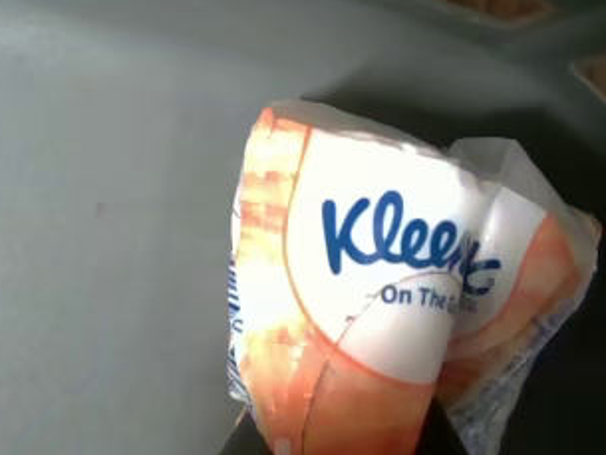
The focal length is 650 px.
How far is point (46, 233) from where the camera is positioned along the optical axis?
103mm

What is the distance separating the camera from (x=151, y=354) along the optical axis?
0.357 ft

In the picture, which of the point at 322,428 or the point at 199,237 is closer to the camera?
the point at 322,428

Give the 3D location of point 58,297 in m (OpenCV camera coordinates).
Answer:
(-0.039, 0.011, 0.105)

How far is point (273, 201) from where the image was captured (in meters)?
0.07

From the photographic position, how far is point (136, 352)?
0.11 meters

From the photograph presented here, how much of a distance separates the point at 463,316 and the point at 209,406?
53 millimetres

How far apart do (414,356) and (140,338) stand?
56mm

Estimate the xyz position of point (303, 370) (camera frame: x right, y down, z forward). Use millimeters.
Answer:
(0, 15, 69)

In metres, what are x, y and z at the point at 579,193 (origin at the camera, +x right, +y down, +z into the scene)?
(0.051, -0.006, 0.117)

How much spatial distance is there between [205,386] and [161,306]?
0.052ft

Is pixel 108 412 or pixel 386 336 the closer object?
pixel 386 336

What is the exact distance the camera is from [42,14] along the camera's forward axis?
0.318 feet

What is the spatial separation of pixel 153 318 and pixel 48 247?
0.02 meters

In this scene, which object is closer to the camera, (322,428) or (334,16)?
(322,428)

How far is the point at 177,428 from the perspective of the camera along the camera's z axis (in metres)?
0.11

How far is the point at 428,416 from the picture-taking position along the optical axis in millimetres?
81

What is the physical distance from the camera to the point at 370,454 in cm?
6.8

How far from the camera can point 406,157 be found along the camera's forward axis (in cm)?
6.8
